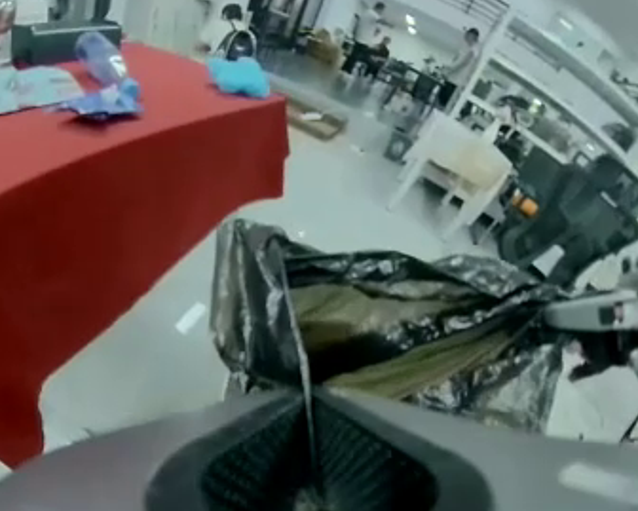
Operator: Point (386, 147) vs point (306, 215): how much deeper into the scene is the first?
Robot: about 143.1 centimeters
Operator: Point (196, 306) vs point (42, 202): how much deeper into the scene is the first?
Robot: about 82.3 centimeters
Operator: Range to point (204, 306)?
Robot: about 106.5 centimeters
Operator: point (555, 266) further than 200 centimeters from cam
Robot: no
